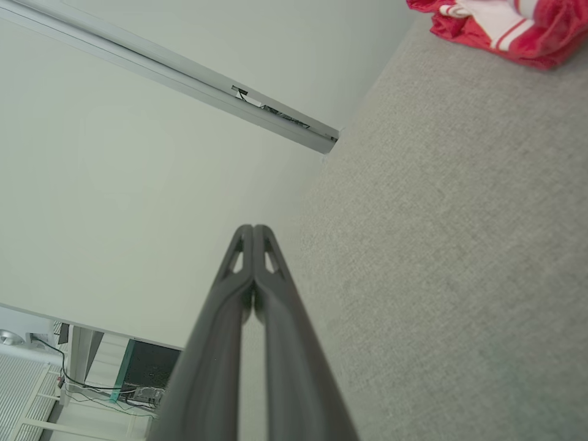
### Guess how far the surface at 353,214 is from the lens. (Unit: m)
about 0.294 meters

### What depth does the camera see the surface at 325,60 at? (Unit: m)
about 0.615 meters

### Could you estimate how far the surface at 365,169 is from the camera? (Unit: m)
about 0.307 meters

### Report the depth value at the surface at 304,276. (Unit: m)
about 0.338 meters

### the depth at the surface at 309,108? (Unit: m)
about 0.671 meters

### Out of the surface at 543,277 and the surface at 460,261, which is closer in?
the surface at 543,277

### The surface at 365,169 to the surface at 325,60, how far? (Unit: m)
about 0.413 meters

